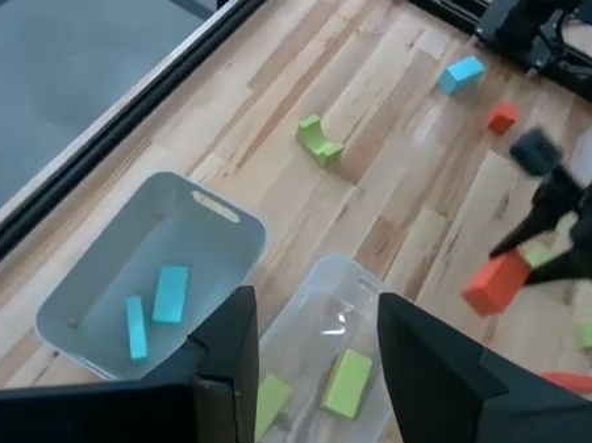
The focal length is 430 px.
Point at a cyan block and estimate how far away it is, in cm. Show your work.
Pixel: (461, 74)
Edge pixels: (439, 86), (481, 64)
Size in pixels = sqrt((481 - 439)^2 + (86 - 64)^2) = 47 px
Physical size: about 6.9 cm
Distance from the camera = focal length * physical size / size in pixels = 430 * 6.9 / 47 = 63.1 cm
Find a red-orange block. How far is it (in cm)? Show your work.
Pixel: (499, 280)
Edge pixels: (473, 308), (523, 258)
Size in pixels = sqrt((523 - 473)^2 + (308 - 258)^2) = 71 px
Physical size: about 6.6 cm
Distance from the camera = focal length * physical size / size in pixels = 430 * 6.6 / 71 = 40.0 cm
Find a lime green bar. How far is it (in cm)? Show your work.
Pixel: (349, 376)
Edge pixels: (336, 413), (358, 354)
Size in pixels = sqrt((358 - 336)^2 + (413 - 354)^2) = 63 px
Physical size: about 6.1 cm
Distance from the camera = focal length * physical size / size in pixels = 430 * 6.1 / 63 = 41.6 cm
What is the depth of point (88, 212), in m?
0.485
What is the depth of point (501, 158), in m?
0.615
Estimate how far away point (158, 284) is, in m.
0.450
